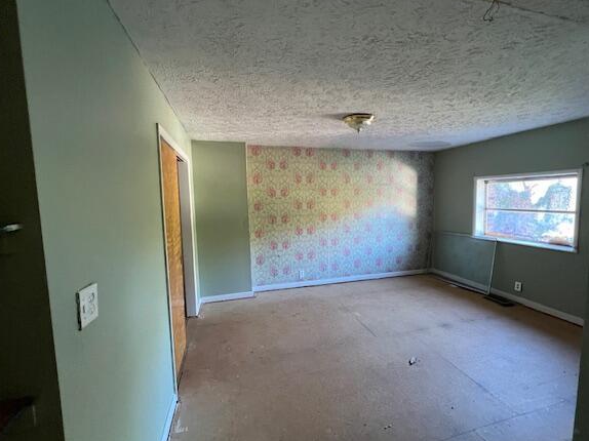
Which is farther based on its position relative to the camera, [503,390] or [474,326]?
[474,326]

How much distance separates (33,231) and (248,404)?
1859mm

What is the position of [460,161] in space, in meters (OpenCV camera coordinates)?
(2.72, -0.97, 4.37)

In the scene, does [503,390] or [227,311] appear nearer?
[503,390]

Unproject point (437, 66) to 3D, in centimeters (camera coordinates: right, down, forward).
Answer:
(87, -93, 162)

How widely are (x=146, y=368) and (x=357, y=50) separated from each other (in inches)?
78.8

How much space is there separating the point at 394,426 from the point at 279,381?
2.95ft

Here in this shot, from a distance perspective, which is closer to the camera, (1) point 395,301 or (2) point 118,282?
(2) point 118,282

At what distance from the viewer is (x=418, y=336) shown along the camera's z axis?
278 cm

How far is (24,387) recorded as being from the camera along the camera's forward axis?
71 cm

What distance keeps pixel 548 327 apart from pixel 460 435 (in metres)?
2.13

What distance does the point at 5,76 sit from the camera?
641mm

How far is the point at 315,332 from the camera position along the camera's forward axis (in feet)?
9.66

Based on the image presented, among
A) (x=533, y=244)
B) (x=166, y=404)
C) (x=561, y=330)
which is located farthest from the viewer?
(x=533, y=244)

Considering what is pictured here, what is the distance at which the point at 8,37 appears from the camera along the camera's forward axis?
0.63 metres

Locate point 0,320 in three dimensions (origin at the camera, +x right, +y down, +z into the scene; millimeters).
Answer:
(-711, 243, 688)

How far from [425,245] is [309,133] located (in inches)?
127

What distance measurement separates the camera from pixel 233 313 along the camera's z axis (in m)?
3.52

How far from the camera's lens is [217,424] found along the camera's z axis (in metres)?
1.82

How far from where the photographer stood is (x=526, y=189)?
11.5ft

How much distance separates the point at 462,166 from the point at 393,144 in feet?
4.15

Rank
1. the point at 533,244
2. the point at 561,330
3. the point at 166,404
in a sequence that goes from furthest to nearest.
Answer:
the point at 533,244 > the point at 561,330 > the point at 166,404

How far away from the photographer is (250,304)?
3.80 meters
